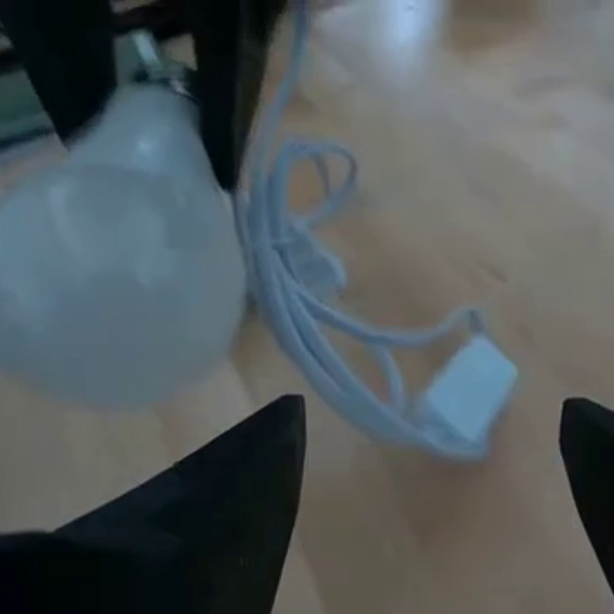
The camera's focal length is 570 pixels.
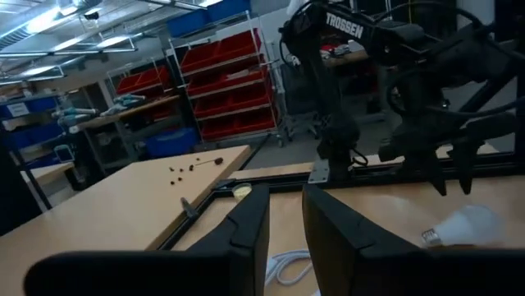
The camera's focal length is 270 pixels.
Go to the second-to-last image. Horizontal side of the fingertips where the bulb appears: left
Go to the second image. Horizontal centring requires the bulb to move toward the left.
